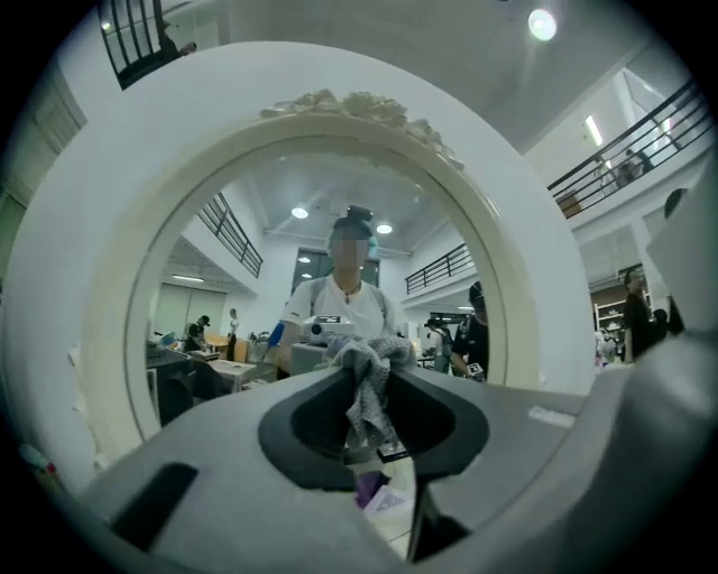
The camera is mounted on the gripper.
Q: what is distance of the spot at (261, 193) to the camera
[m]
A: 3.82 metres
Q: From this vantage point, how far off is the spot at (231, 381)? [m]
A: 1.50 metres
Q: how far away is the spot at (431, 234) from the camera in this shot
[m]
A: 5.59 metres
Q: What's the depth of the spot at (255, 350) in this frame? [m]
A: 4.35 metres
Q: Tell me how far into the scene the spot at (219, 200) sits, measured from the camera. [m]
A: 2.40 metres
